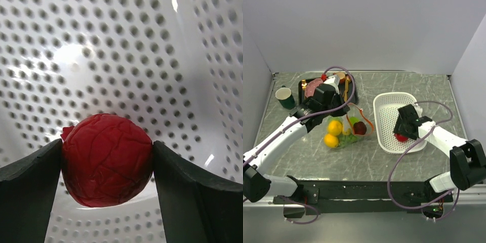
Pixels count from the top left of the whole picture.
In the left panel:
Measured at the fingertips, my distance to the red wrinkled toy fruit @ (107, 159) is 3 cm.
